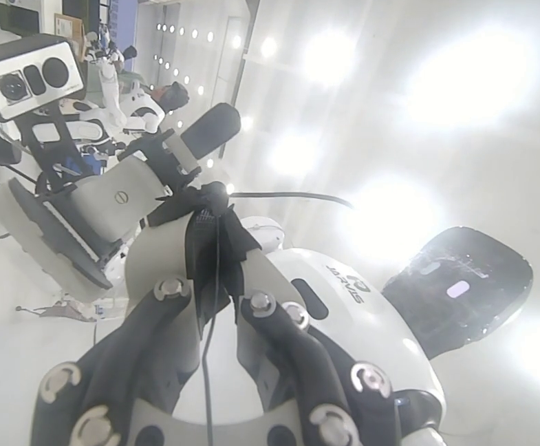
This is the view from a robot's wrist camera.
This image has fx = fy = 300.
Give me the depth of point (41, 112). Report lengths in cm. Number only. 19.5
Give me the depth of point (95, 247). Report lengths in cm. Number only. 17.3
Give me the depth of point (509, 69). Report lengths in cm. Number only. 345.5
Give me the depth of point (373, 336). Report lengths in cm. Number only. 38.4
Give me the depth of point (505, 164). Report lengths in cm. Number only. 342.3
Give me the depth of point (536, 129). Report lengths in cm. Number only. 326.3
